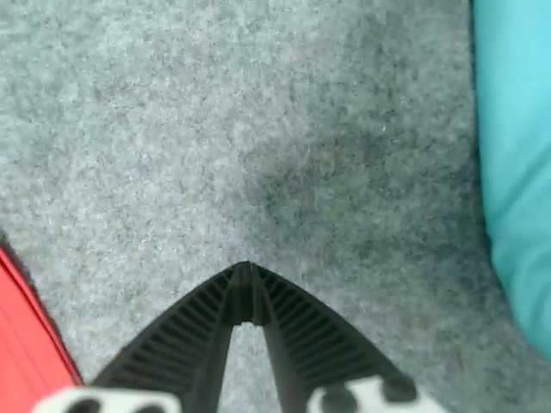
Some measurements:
> How far does the camera sit from pixel (x=95, y=125)?
A: 149 mm
B: 710 mm
C: 326 mm
D: 1549 mm
A
> How far away from the viewer does pixel (x=283, y=96) sit?
A: 145 mm
B: 103 mm
A
> What's the distance to pixel (x=323, y=265) from the camera position?
A: 148 mm
B: 316 mm
A
> Give me the direct distance from pixel (x=323, y=265) to pixel (x=350, y=231). A rough figure will do.
17 mm
> What's the range from the camera to pixel (x=350, y=231)?
A: 21 mm
B: 40 mm
C: 147 mm
D: 76 mm
C
> Please give distance of pixel (x=349, y=33) from pixel (x=283, y=96).
A: 33 mm
B: 20 mm
C: 54 mm
A
> How far is pixel (x=295, y=280) away from pixel (x=95, y=125)?
A: 174 mm
B: 97 mm
B
> Please tell me the depth of pixel (x=295, y=280) as seen from the camera.
A: 100 mm
B: 67 mm
C: 149 mm
C
